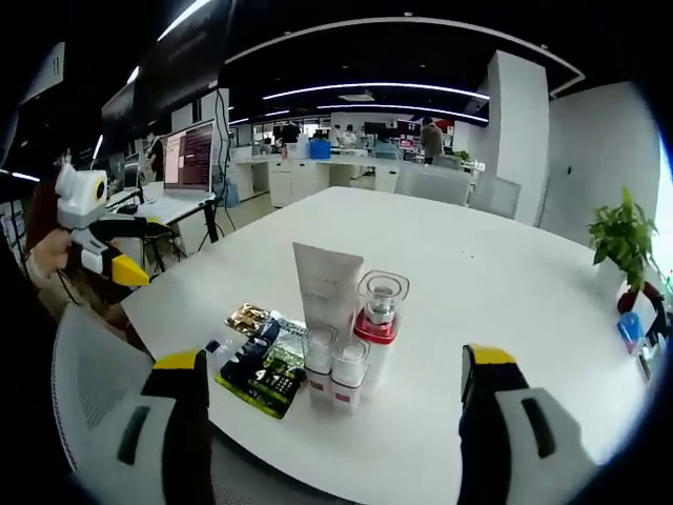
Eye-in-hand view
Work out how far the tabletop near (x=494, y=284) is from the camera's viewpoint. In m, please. Around 0.416 m
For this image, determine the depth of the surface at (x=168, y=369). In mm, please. Around 66 mm
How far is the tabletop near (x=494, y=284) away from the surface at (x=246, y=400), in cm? Around 53.5 cm
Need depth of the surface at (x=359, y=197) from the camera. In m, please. Around 1.025 m
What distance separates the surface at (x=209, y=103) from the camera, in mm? Around 3092 mm
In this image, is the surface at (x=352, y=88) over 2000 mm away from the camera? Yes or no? Yes
